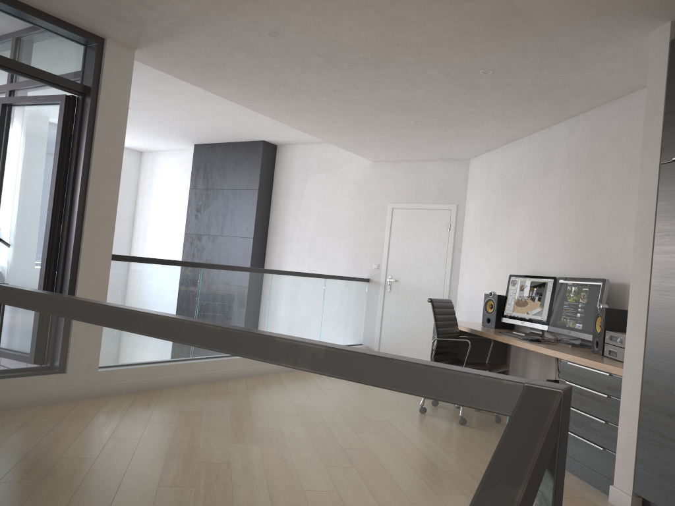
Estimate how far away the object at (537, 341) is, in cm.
457.6
